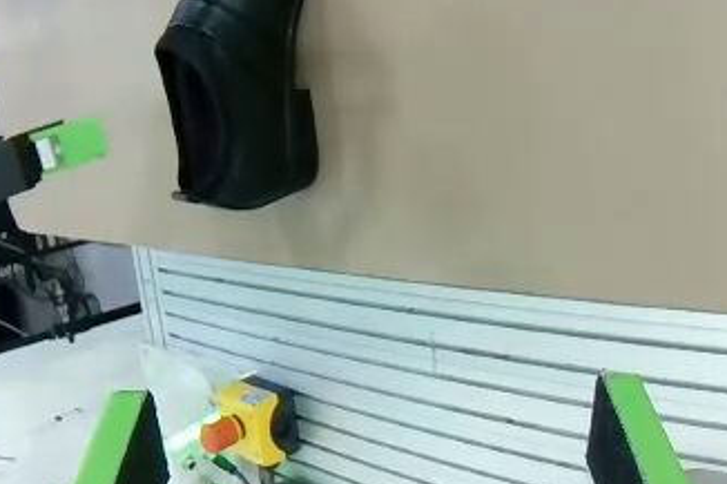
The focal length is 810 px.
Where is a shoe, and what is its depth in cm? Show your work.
Pixel: (246, 143)
Endpoints: (173, 13), (301, 10)
Apparent size = sqrt((301 - 173)^2 + (13 - 10)^2) = 128 px
Actual size ≈ 8.5 cm
Depth = focal length * actual size / apparent size = 810 * 8.5 / 128 = 53.8 cm
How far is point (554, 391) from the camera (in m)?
0.632
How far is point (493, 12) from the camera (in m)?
0.450
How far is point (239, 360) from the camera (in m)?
0.944
